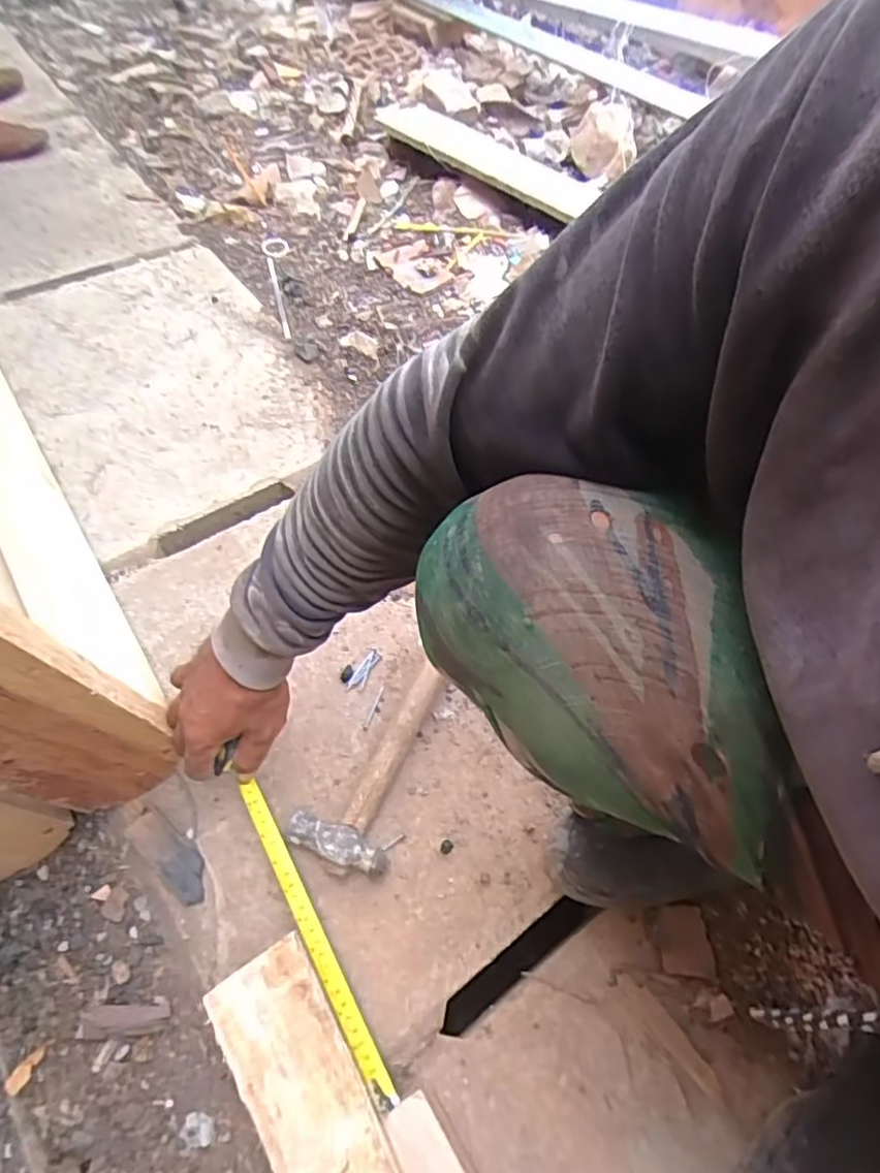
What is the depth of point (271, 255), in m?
1.074
